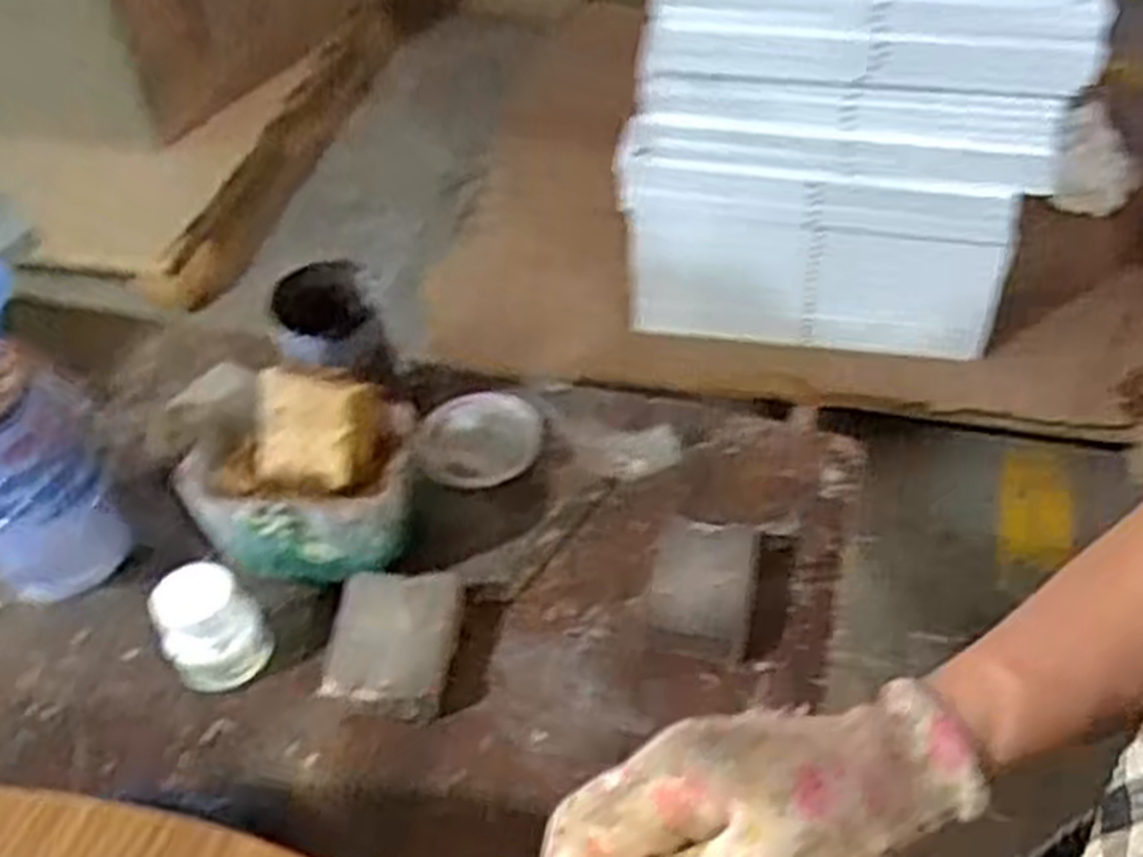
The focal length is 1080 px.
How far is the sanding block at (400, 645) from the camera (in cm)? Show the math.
Edge pixels: (394, 573), (394, 717)
Physical span ~ 6.8 cm
Span in pixels = 717 - 573 = 144 px
Depth = focal length * physical span / span in pixels = 1080 * 6.8 / 144 = 51.0 cm
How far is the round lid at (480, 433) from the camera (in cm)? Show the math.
Edge pixels: (415, 439), (544, 439)
Physical span ~ 7.4 cm
Span in pixels = 544 - 415 = 129 px
Depth = focal length * physical span / span in pixels = 1080 * 7.4 / 129 = 62.0 cm
